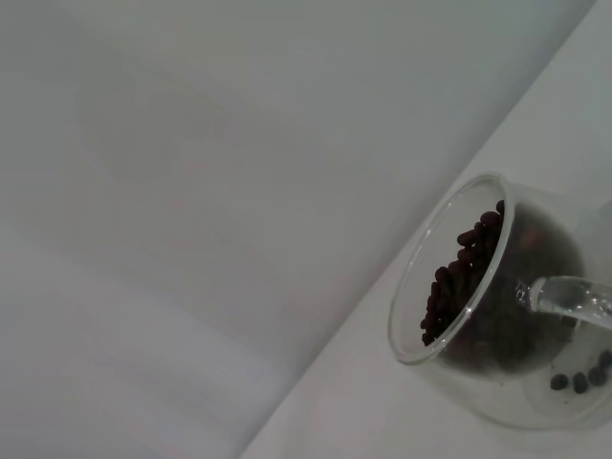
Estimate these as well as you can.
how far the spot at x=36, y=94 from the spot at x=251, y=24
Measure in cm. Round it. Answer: Roughly 21cm
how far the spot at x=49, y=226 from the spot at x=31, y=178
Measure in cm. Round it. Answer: Roughly 6cm
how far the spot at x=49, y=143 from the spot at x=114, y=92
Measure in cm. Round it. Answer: Roughly 9cm
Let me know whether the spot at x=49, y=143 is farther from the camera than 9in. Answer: Yes
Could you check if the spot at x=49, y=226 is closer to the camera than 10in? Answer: No
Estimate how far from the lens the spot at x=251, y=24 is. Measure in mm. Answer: Roughly 473mm
